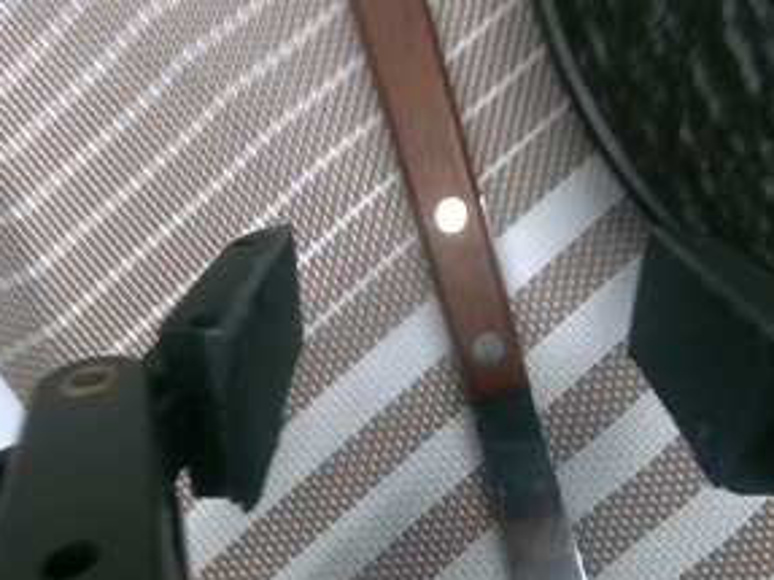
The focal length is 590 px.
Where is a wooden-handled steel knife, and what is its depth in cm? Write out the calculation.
Location: (397, 31)
Endpoints: (450, 329), (507, 313)
Apparent size = sqrt((507 - 450)**2 + (329 - 313)**2) = 59 px
True size ~ 1.2 cm
Depth = focal length * true size / apparent size = 590 * 1.2 / 59 = 12.0 cm
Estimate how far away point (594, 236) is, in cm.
12.6
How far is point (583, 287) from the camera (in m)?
0.125
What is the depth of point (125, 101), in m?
0.128
